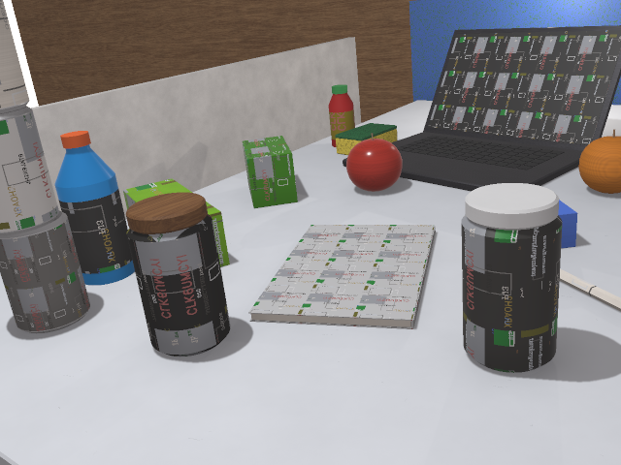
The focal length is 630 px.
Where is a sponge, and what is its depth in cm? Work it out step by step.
Location: (363, 133)
Endpoints: (336, 145), (395, 128)
Size in the image = √((395 − 336)² + (145 − 128)²) = 61 px
True size ≈ 11.9 cm
Distance = focal length × true size ÷ size in the image = 630 × 11.9 ÷ 61 = 122.9 cm
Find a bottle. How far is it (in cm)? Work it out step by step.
Location: (341, 111)
Endpoints: (329, 116), (353, 114)
Size in the image = √((353 − 329)² + (116 − 114)²) = 24 px
True size ≈ 4.6 cm
Distance = focal length × true size ÷ size in the image = 630 × 4.6 ÷ 24 = 120.8 cm
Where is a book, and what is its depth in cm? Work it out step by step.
Location: (350, 277)
Endpoints: (279, 270), (424, 277)
Size in the image = √((424 − 279)² + (277 − 270)²) = 145 px
True size ≈ 15.9 cm
Distance = focal length × true size ÷ size in the image = 630 × 15.9 ÷ 145 = 69.1 cm
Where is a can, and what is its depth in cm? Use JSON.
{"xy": [44, 277], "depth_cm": 60.9}
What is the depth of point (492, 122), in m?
1.12
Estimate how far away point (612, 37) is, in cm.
99.5
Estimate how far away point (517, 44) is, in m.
1.11
